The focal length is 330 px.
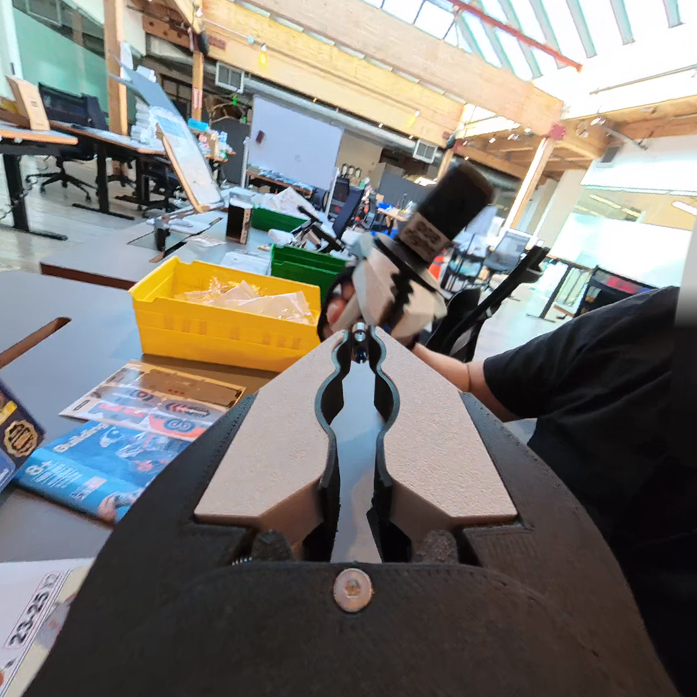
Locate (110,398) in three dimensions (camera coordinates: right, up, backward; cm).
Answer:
(-29.2, -6.3, -41.6)

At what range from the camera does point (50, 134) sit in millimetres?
2360

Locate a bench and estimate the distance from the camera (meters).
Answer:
(56,300), 0.593 meters

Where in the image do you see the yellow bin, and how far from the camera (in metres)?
(225, 335), 0.516 metres

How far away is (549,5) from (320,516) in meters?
7.641

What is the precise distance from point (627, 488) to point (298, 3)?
23.389 feet

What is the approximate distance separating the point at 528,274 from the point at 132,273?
107.7 cm

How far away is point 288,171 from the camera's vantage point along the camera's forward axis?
364.9 centimetres

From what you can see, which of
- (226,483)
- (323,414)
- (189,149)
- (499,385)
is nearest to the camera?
(226,483)

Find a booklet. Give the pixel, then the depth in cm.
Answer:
[98,470], 32.6 cm

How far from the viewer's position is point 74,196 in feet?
13.457

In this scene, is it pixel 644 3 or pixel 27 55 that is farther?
pixel 27 55

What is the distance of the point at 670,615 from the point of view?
0.776 ft

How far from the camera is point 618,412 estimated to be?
0.310 m

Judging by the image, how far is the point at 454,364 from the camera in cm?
49.3

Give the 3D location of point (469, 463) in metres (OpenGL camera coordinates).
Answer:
(0.028, -0.026, -0.072)

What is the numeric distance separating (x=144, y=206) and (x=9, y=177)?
2107 millimetres

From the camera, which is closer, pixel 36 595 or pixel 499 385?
pixel 36 595

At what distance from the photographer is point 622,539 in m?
0.277

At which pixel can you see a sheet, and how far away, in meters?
[157,398], 0.437 meters

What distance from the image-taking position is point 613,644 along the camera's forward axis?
0.044m
